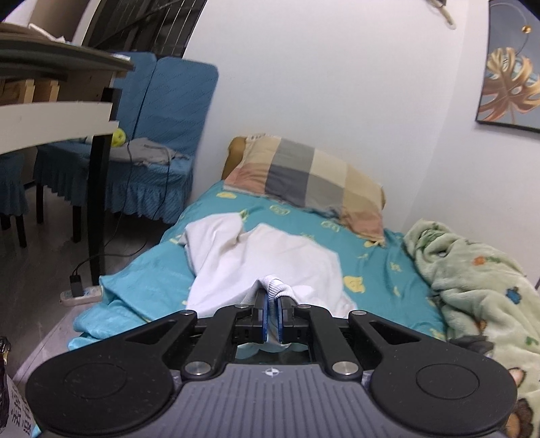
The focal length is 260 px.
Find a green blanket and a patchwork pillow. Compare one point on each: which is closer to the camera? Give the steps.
Green blanket: at (482, 291), depth ≈ 44.9 cm
Patchwork pillow: at (297, 174), depth ≈ 104.3 cm
Depths: 44.9 < 104.3
Closer to the camera: green blanket
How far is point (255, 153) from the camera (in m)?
1.086
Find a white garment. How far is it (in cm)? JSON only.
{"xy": [227, 259], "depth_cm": 45.6}
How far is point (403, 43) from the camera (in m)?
1.047
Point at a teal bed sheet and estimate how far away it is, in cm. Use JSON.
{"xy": [381, 279], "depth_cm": 65.0}
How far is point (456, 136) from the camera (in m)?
1.105
